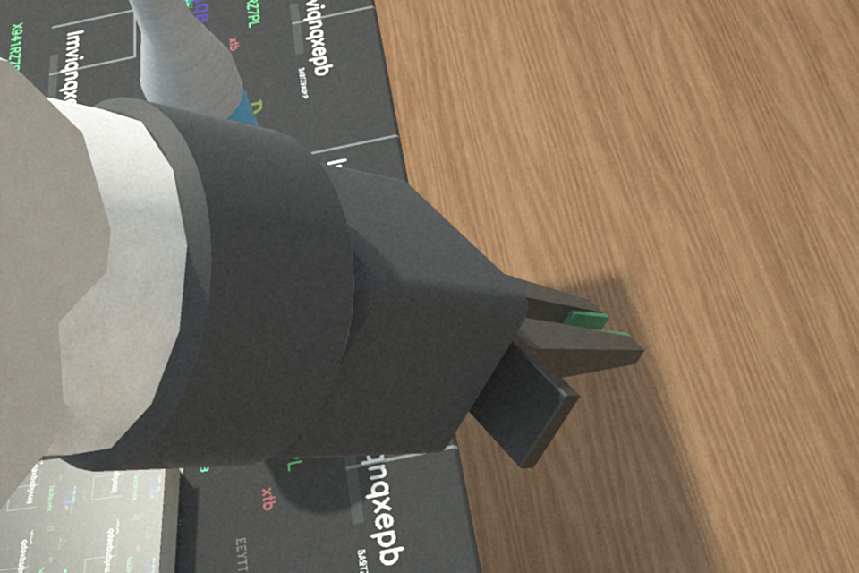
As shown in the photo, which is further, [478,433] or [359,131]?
[478,433]

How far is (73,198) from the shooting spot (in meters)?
0.18

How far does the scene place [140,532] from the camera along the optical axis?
26.06 inches

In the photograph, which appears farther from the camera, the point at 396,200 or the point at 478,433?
the point at 478,433

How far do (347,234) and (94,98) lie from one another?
0.75 metres

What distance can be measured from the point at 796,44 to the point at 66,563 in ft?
4.64

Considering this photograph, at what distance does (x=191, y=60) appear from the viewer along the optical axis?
0.69 meters

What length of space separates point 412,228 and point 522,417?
52 mm

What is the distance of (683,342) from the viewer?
57.60 inches

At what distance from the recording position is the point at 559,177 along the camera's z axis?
1645mm

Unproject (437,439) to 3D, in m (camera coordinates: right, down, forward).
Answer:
(0.002, 0.037, 0.277)

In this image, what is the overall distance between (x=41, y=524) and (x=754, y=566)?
0.87 m

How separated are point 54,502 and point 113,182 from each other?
533 mm

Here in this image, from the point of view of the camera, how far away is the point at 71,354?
18.9cm

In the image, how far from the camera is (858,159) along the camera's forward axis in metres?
1.59

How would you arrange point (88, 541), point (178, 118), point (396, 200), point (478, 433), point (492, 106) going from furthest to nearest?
1. point (492, 106)
2. point (478, 433)
3. point (88, 541)
4. point (396, 200)
5. point (178, 118)

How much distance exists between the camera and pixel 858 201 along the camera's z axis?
5.087 feet

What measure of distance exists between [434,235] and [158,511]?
0.45 m

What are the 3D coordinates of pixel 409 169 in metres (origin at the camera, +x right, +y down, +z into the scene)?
(-0.030, -0.172, 1.692)

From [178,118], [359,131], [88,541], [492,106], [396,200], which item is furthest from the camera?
[492,106]

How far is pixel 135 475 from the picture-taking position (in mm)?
683

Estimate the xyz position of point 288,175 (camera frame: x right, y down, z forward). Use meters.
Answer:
(-0.028, -0.022, 0.225)

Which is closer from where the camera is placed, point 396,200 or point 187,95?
point 396,200
